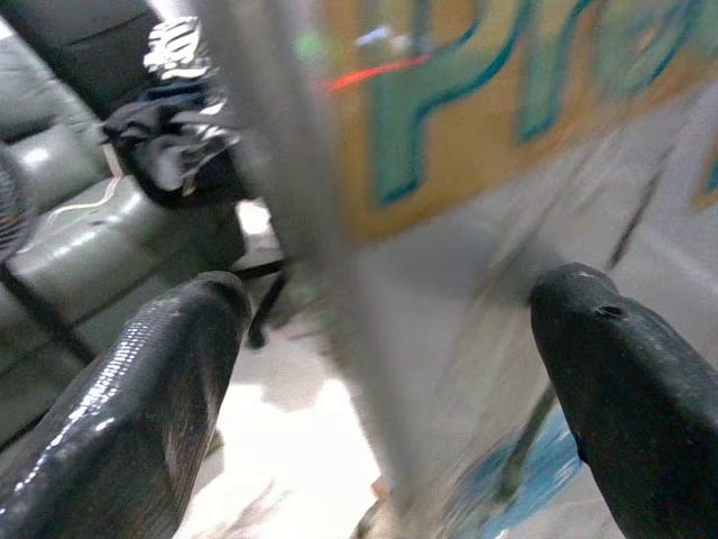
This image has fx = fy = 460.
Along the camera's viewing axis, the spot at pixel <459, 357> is 10 centimetres out.
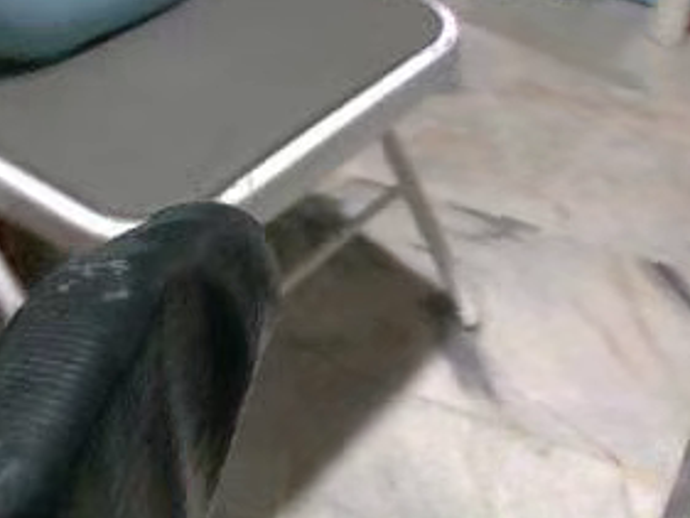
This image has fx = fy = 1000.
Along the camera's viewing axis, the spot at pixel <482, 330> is 116 centimetres out.
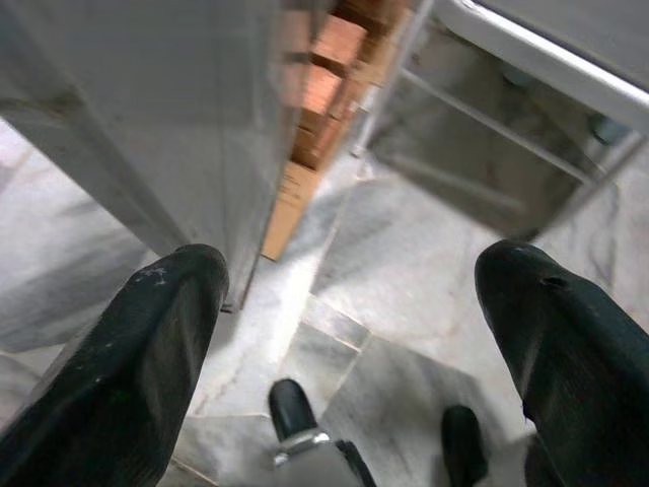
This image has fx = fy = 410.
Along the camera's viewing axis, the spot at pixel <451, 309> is 79 centimetres out.
